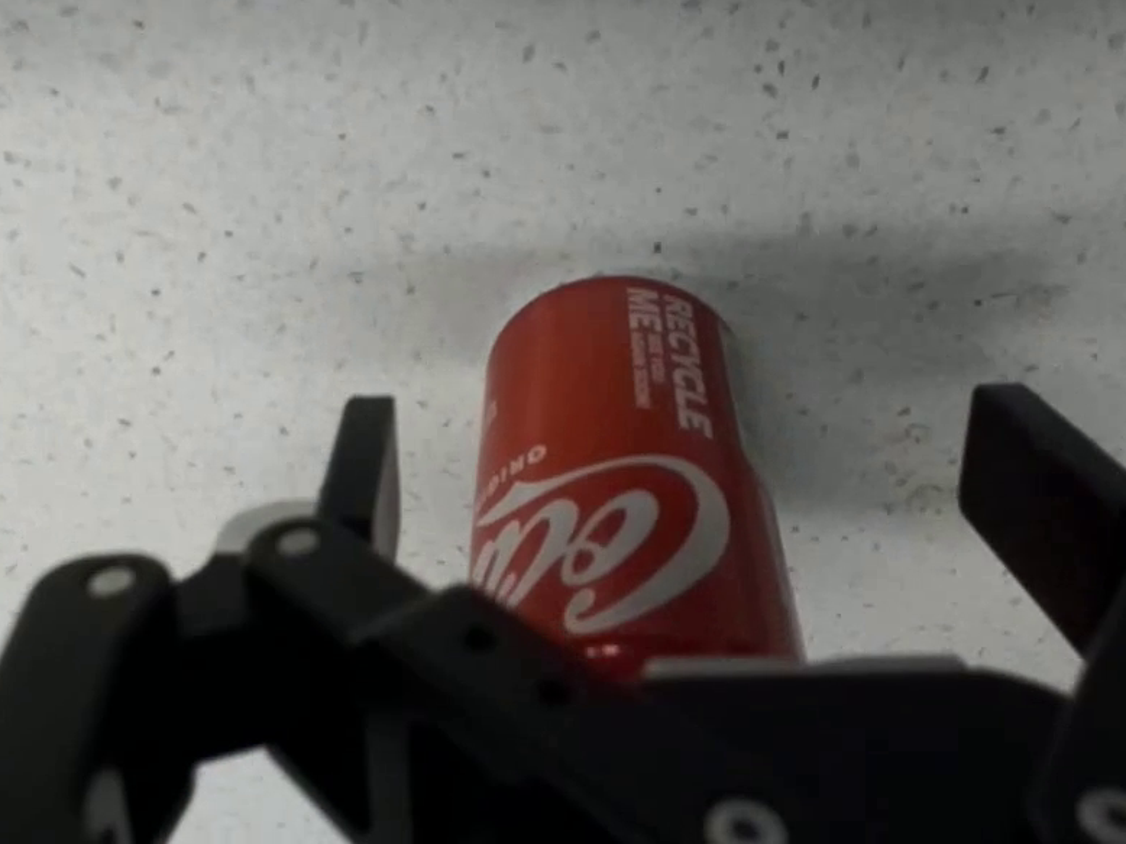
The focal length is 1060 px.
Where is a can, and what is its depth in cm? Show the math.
Position in the image: (617, 440)
Endpoints: (472, 513), (749, 456)
Apparent size = sqrt((749 - 472)^2 + (513 - 456)^2) = 283 px
Physical size: about 5.1 cm
Distance from the camera = focal length * physical size / apparent size = 1060 * 5.1 / 283 = 19.1 cm
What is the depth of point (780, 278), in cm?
22.5
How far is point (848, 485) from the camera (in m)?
0.26
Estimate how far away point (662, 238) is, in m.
0.22
